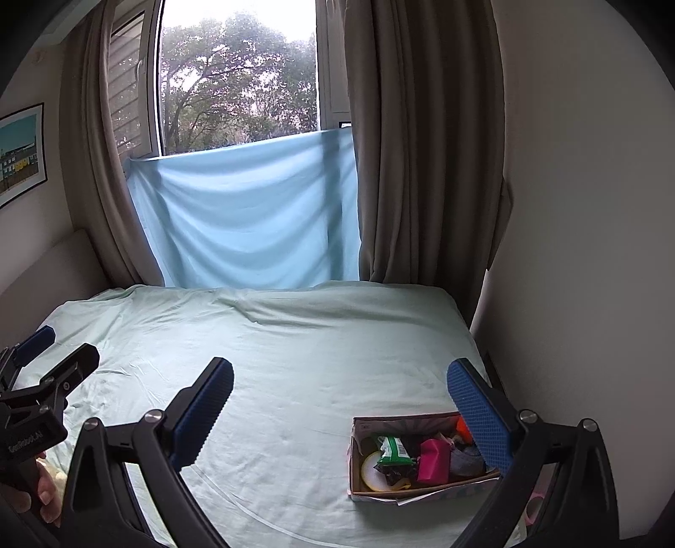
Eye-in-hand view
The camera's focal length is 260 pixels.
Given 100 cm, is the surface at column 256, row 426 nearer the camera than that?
yes
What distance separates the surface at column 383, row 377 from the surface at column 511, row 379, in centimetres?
They're about 47.4 cm apart.
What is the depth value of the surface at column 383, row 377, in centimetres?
65.7 cm.
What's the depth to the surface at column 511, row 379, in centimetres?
The depth is 70.3 cm.
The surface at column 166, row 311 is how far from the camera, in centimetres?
Maybe 91.1 cm.
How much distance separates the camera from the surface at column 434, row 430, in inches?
Looks like 18.8 in.
